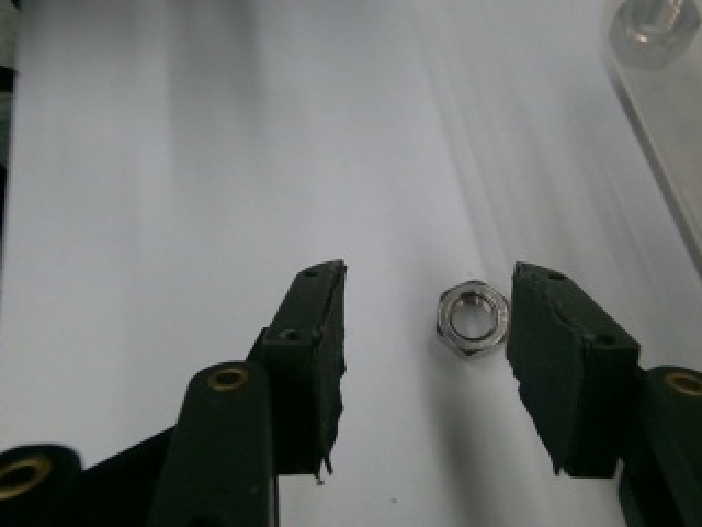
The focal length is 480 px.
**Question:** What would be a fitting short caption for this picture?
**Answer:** Gripper over a hex nut

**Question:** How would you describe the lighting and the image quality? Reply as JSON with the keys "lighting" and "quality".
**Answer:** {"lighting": "dim and diffuse, with soft shadows", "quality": "slightly soft and grainy"}

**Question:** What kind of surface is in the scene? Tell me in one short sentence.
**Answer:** It is a smooth, plain whitish-grey surface.

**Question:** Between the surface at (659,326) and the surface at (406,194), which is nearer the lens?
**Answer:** The surface at (659,326)

